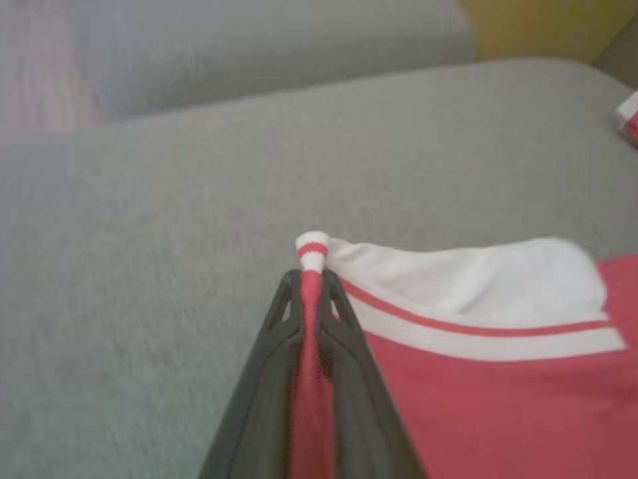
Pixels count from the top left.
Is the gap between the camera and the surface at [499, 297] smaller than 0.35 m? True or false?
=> true
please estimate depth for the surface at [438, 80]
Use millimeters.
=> 314 mm
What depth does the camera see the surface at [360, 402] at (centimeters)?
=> 6.1 cm
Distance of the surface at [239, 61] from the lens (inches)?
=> 13.6 in
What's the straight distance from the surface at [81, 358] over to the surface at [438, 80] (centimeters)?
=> 34.5 cm
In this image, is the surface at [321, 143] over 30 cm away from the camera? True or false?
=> false
